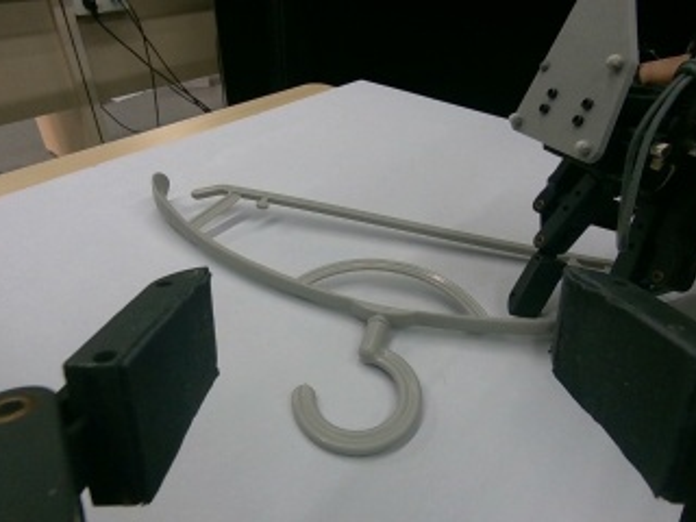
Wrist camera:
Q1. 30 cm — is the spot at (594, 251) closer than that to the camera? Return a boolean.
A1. False

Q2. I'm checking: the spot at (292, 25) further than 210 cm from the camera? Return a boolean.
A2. False

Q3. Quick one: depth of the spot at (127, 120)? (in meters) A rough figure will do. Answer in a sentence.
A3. The distance between the lens and the spot at (127, 120) is 1.92 m.

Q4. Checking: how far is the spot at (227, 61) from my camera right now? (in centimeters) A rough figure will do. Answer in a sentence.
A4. The camera sees the spot at (227, 61) at a depth of 148 cm.

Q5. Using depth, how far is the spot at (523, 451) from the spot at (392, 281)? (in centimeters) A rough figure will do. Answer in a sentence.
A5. In the real scene, the spot at (523, 451) and the spot at (392, 281) are separated by 14 cm, point to point.

